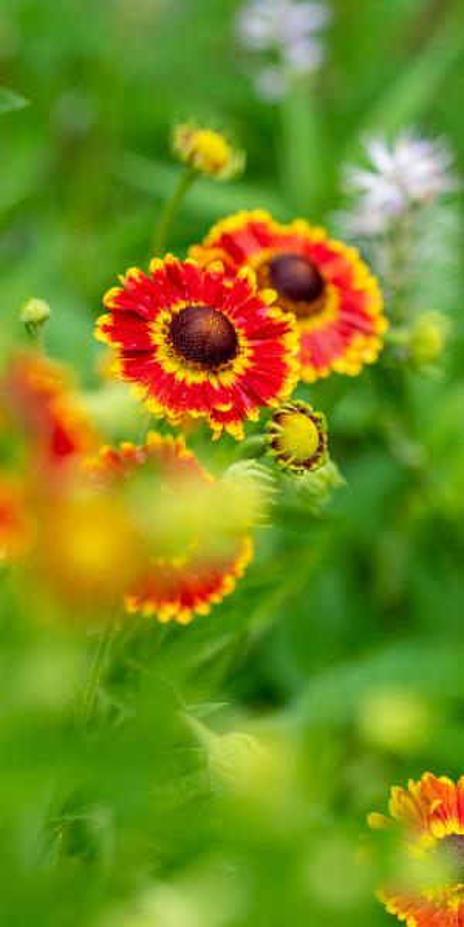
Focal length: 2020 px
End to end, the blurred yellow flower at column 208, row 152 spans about 1.9cm.
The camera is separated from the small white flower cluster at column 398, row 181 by 59.1cm.
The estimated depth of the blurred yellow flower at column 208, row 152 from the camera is 51.3cm.
